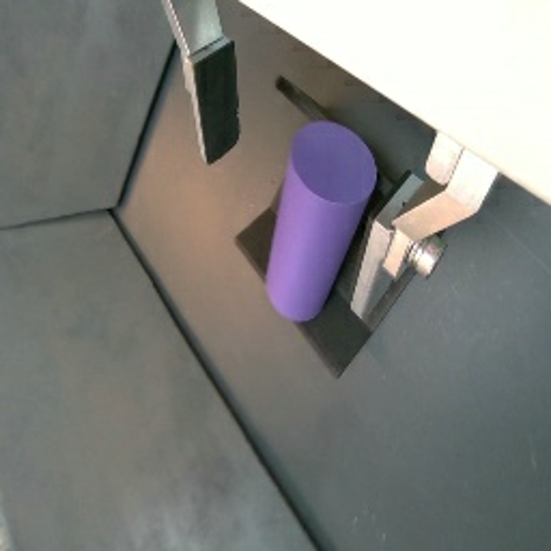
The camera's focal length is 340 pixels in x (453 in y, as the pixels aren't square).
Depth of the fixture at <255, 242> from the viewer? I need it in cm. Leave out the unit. 28
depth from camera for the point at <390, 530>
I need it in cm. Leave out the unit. 27
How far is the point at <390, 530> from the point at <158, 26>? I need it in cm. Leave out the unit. 41
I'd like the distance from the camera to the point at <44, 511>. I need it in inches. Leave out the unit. 12
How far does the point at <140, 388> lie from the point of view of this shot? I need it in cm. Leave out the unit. 34
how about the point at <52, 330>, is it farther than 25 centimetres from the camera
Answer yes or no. Yes.
